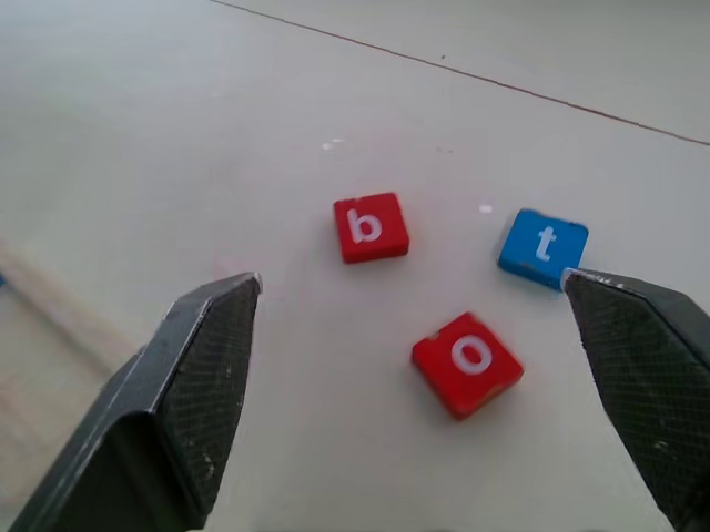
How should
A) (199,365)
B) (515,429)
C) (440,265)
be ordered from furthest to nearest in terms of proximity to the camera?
(440,265), (515,429), (199,365)

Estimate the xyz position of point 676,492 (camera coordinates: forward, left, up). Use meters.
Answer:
(0.066, -0.049, -0.034)

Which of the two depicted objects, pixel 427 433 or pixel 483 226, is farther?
pixel 483 226

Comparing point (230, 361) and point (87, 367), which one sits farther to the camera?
point (87, 367)

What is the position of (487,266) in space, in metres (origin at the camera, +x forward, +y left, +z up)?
(0.191, -0.060, 0.000)

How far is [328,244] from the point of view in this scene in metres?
0.201

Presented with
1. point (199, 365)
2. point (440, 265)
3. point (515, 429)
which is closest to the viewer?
point (199, 365)

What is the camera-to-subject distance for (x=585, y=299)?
94 millimetres

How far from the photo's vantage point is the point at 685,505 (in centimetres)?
6.4

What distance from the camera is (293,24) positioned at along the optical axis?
0.324 meters

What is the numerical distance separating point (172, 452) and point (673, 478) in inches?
2.93

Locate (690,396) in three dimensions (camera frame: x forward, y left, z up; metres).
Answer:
(0.063, -0.050, -0.019)

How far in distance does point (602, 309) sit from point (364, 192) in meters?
0.147

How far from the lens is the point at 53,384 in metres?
0.163

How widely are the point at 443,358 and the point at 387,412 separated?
28 millimetres

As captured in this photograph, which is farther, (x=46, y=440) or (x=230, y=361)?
(x=46, y=440)

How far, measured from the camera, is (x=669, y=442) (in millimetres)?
67

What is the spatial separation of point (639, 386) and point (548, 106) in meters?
0.228

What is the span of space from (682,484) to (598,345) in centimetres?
2.8

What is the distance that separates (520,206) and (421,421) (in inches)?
4.56

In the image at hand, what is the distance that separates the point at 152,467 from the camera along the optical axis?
60 mm

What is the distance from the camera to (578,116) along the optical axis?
0.829 ft

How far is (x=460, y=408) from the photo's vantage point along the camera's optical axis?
0.480 ft
